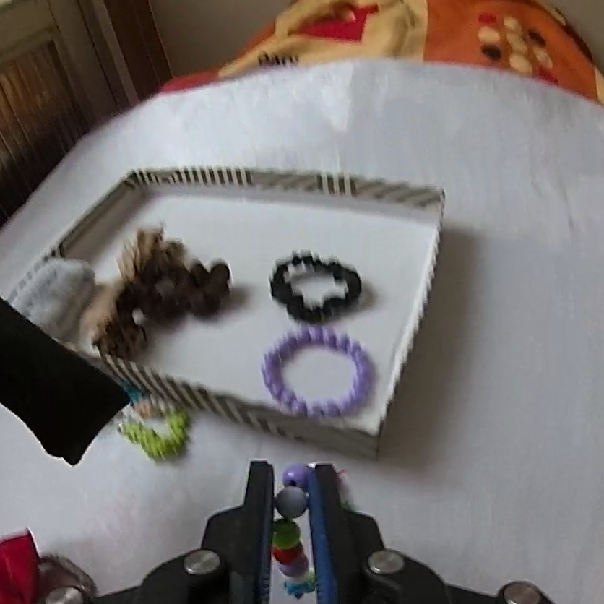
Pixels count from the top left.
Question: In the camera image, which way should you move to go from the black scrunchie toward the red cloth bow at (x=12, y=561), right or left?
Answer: left

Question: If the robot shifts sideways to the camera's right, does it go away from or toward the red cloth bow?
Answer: away from

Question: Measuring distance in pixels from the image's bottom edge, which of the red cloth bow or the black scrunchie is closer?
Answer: the red cloth bow

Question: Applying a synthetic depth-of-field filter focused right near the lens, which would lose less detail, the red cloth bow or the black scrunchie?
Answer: the red cloth bow

